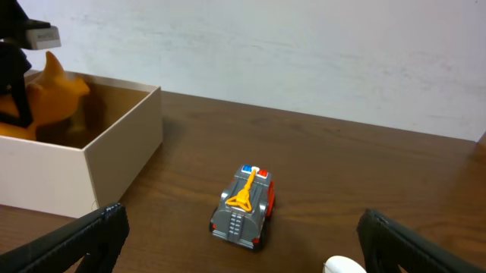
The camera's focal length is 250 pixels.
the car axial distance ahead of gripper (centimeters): 11.4
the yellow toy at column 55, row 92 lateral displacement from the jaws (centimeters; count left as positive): +23.8
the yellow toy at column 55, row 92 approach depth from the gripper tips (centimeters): 23.2
